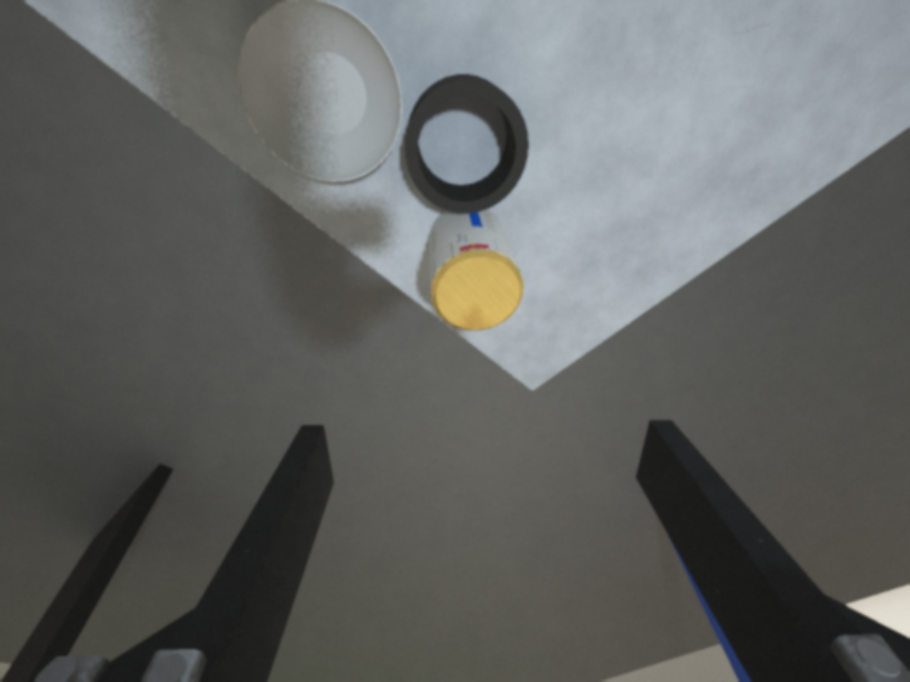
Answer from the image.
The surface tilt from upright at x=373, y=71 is 48 degrees.
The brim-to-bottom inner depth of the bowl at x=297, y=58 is 3.2 cm.
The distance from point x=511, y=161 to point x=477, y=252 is 9.0 cm.
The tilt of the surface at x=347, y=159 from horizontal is 47 degrees.
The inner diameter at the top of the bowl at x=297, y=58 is 11.3 cm.
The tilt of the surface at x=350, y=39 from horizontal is 44 degrees.
